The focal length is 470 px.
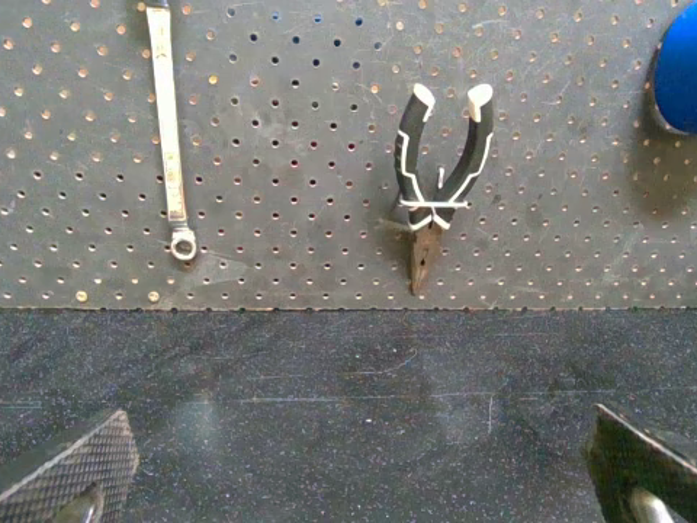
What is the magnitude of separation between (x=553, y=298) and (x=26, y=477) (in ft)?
1.30

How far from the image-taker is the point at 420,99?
0.875 feet

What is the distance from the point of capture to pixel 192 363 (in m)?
0.32

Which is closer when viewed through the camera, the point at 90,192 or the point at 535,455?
the point at 535,455

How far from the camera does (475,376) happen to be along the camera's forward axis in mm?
324

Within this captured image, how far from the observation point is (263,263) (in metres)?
0.36

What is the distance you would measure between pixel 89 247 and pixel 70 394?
10.5 centimetres

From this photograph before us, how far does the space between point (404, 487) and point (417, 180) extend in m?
0.18

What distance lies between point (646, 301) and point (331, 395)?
296 millimetres

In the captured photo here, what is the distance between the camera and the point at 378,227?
0.35 metres

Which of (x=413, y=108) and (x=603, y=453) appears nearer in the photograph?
(x=603, y=453)

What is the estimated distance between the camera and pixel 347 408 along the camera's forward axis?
29.4 cm

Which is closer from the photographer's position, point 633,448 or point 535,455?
point 633,448

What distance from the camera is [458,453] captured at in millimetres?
269

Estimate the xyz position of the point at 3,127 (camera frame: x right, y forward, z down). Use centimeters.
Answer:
(-21.9, 29.7, -8.5)

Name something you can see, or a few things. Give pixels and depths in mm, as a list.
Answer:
- pegboard (41,218): 325 mm
- wrench (166,116): 302 mm

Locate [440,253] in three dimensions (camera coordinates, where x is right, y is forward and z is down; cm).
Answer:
(7.3, 37.0, -0.6)

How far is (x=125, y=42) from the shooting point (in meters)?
0.28
